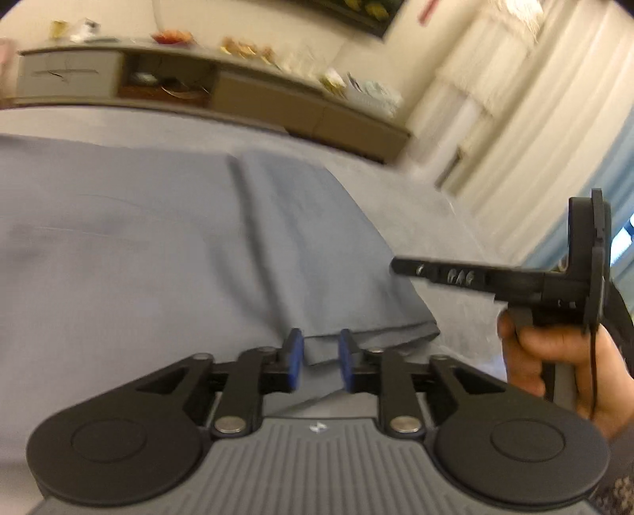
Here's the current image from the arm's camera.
closer one (the surface at (490, 123), the surface at (179, 187)) = the surface at (179, 187)
the surface at (468, 378) observed depth = 79 mm
the surface at (190, 138) vs the surface at (158, 405) nearer camera = the surface at (158, 405)
distance from camera to the surface at (282, 25) = 1191 mm
the surface at (551, 210) z-depth = 1275 mm
3D distance between the surface at (490, 123) and the surface at (468, 378) = 2034 mm
